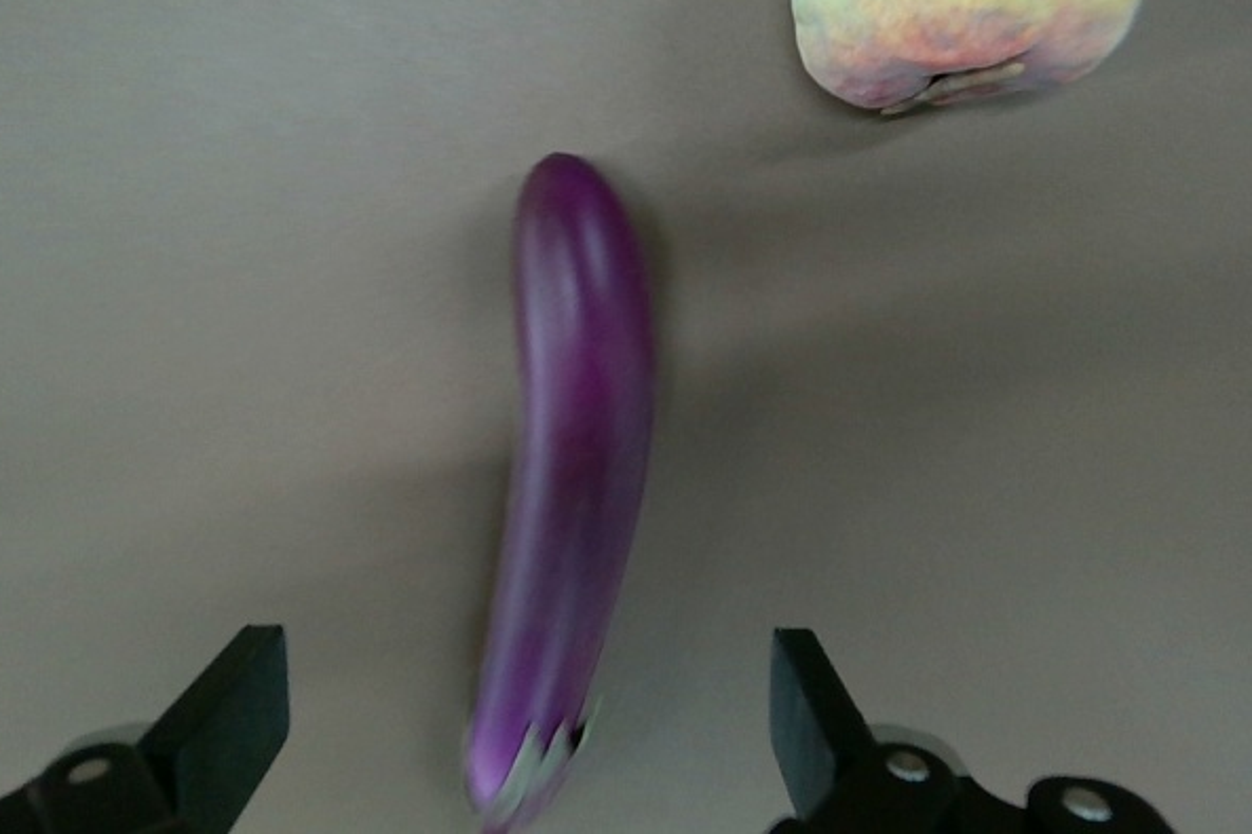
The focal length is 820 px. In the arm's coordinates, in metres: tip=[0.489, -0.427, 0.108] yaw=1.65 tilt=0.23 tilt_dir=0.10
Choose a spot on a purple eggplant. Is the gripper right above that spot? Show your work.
Purple eggplant: pixel (573, 476)
Spot straight below the gripper: (545, 466)
Error right in the picture ~ 0.008 m
Error up in the picture ~ -0.003 m
Picture right, in the arm's axes = (cos(yaw), sin(yaw)) = (cos(1.65), sin(1.65)) = (-0.079, 0.997)
Picture up, in the arm's axes = (-sin(yaw), cos(yaw)) = (-0.997, -0.079)
Move = error right * picture right + error up * picture up = 0.008 * (-0.079, 0.997) + (-0.003) * (-0.997, -0.079) = (0.002, 0.008) m
New position = tip + move = (0.489, -0.427) + (0.002, 0.008) = (0.491, -0.419) m
Length of the move = sqrt(0.002**2 + 0.008**2) = 0.008 m
Lined up (within 0.02 m)? 0.008 < 0.02, so yes
